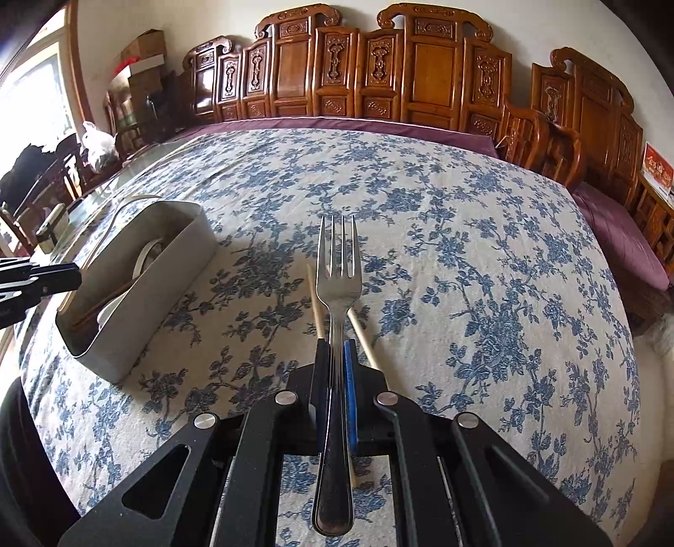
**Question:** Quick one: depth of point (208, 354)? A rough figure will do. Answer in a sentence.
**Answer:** In camera coordinates, point (208, 354) has a depth of 192 mm.

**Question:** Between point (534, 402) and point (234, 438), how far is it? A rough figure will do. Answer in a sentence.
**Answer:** In the real scene, point (234, 438) and point (534, 402) are separated by 208 mm, point to point.

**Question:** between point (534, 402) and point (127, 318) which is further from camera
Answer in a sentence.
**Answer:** Depth comparison of point (534, 402) and point (127, 318): the farther is point (127, 318).

